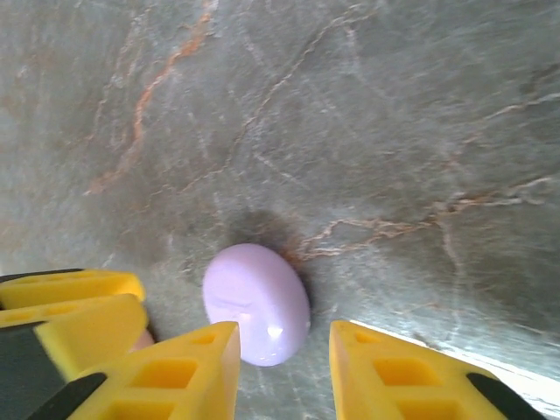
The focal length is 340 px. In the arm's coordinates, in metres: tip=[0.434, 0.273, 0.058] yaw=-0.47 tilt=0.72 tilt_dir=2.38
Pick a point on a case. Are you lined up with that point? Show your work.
Case: pixel (256, 303)
Where the gripper would land if lowered vertically: (351, 286)
Offset right in the picture ≈ -0.026 m
Offset up in the picture ≈ -0.006 m
Picture right, in the arm's axes = (cos(yaw), sin(yaw)) = (cos(-0.47), sin(-0.47)) = (0.892, -0.453)
Picture up, in the arm's axes = (-sin(yaw), cos(yaw)) = (0.453, 0.892)
Move = offset right × picture right + offset up × picture up = -0.026 × (0.892, -0.453) + (-0.006) × (0.453, 0.892) = (-0.026, 0.006) m
New position = tip + move = (0.434, 0.273) + (-0.026, 0.006) = (0.408, 0.279) m
Length of the move = √((-0.026)² + 0.006²) = 0.027 m
Lined up (within 0.02 m)? 0.027 ≥ 0.02, so no
